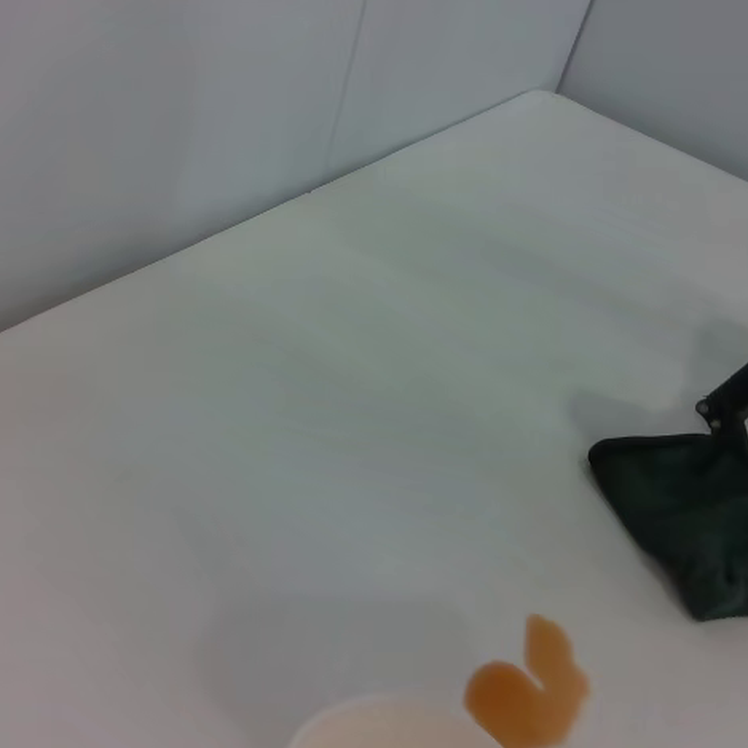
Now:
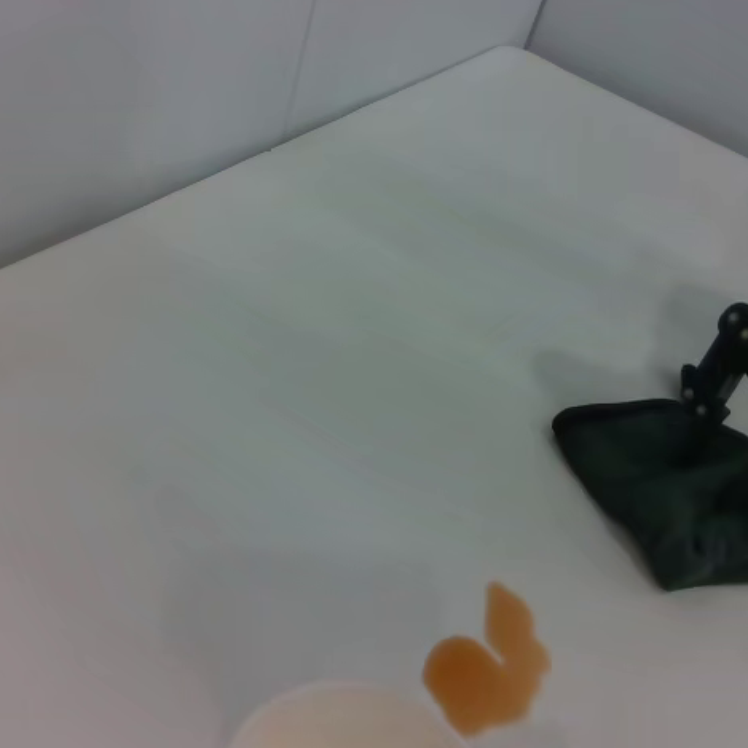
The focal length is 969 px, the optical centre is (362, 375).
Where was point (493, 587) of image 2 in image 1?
[533, 619]
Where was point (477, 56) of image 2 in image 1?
[509, 100]
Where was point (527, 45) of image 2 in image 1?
[558, 89]
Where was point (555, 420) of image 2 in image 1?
[591, 451]
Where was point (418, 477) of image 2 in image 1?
[456, 507]
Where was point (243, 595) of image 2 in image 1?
[290, 619]
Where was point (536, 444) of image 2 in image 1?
[571, 476]
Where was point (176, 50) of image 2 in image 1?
[225, 99]
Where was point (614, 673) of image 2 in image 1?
[650, 700]
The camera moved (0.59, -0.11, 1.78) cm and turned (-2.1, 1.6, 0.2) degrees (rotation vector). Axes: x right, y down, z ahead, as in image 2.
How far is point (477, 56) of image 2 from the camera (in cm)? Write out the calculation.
In image 1: (509, 100)
Lens distortion: small
Without the rotation = (509, 100) rotated by (2.1, -1.6, -0.2) degrees = (482, 62)
Disparity in y = 62 - 56 = 6 px, too small to triangulate
Depth ≈ 86.8 cm
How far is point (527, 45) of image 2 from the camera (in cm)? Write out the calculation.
In image 1: (558, 89)
Lens distortion: small
Without the rotation = (558, 89) rotated by (2.1, -1.6, -0.2) degrees = (531, 51)
Disparity in y = 51 - 45 = 6 px, too small to triangulate
Depth ≈ 94.7 cm
